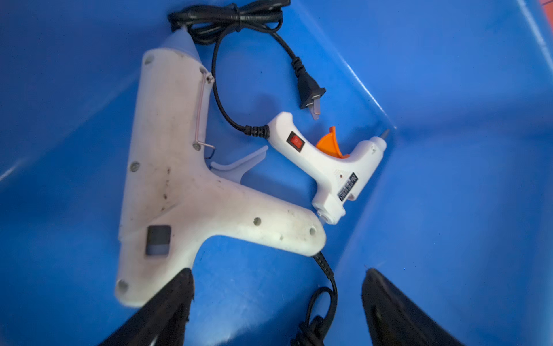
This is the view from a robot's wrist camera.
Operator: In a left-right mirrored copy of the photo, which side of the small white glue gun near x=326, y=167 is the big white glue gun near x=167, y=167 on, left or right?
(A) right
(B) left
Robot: (A) right
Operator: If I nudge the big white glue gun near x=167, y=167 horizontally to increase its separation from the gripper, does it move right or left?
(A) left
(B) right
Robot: (A) left
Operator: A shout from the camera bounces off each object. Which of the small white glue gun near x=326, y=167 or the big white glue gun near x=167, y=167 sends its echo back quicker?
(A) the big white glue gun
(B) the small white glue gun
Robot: (A) the big white glue gun
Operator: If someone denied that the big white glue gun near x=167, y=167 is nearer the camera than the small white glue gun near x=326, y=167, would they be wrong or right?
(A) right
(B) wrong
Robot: (B) wrong
